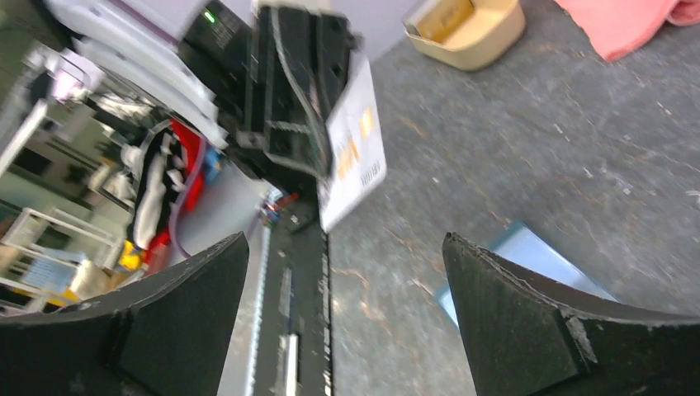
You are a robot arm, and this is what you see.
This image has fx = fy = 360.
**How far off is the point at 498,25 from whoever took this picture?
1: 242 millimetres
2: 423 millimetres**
2

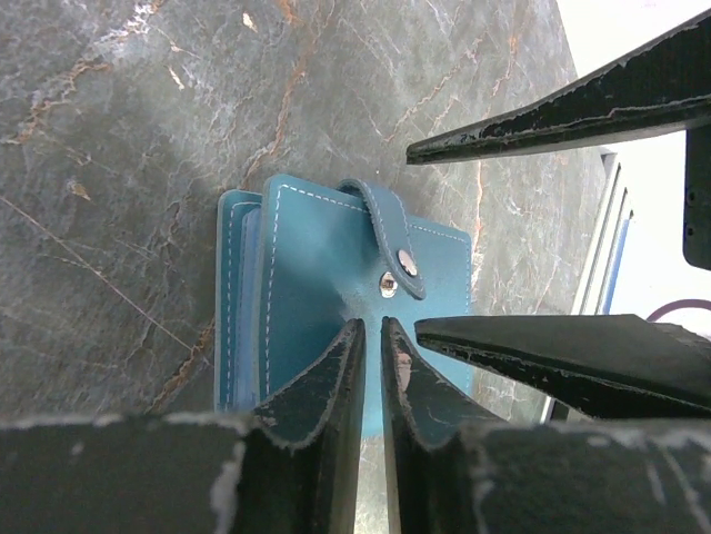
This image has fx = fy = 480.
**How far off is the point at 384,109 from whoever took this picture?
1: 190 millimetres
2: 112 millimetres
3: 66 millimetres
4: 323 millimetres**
1

